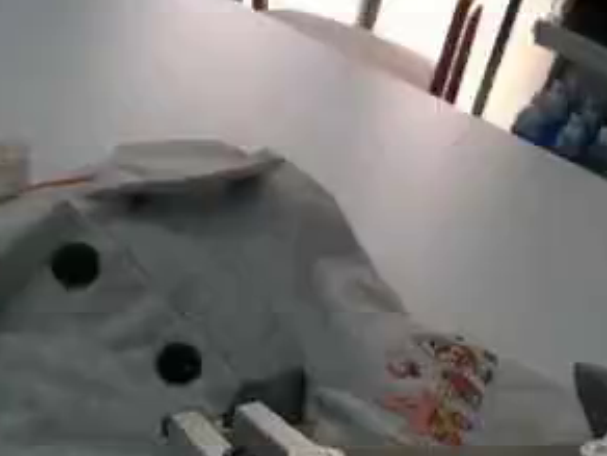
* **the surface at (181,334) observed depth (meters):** 0.257
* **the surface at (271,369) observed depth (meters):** 0.251
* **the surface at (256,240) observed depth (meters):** 0.303
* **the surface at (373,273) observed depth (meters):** 0.301
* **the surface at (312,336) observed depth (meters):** 0.268
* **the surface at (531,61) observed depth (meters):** 1.753
